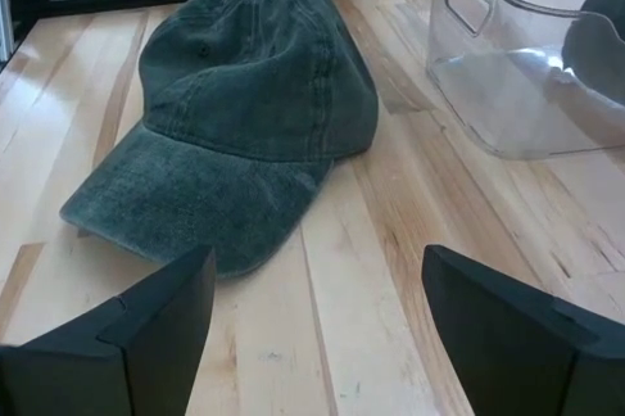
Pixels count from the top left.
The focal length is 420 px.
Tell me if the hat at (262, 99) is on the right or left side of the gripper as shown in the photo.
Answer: left
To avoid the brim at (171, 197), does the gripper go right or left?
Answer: right
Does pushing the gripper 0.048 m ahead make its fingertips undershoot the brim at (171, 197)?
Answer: Yep.
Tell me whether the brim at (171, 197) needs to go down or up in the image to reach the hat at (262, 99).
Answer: up
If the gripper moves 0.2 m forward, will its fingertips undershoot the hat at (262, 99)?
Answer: Nope.
